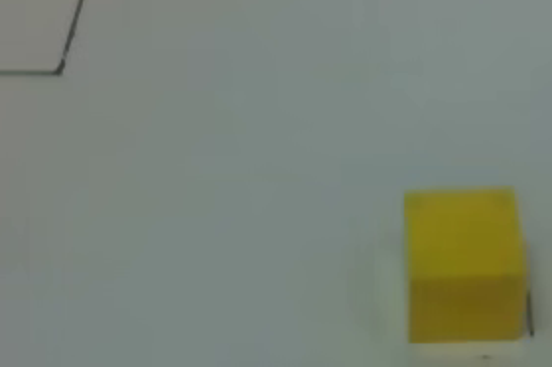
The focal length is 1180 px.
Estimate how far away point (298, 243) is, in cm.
46.4
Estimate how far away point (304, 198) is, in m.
0.479
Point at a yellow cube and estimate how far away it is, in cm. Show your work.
Location: (466, 251)
Endpoints: (463, 189), (469, 339)
Span in the image = sqrt((469 - 463)^2 + (339 - 189)^2) = 150 px
Physical span: about 5.4 cm
Depth = focal length * physical span / span in the image = 1180 * 5.4 / 150 = 42.5 cm
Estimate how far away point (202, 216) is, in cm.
47.4
